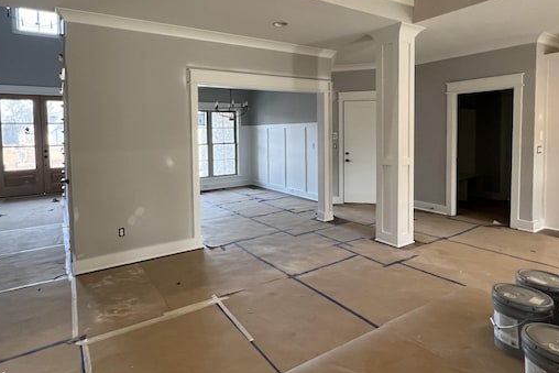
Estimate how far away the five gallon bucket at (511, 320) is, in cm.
154.4
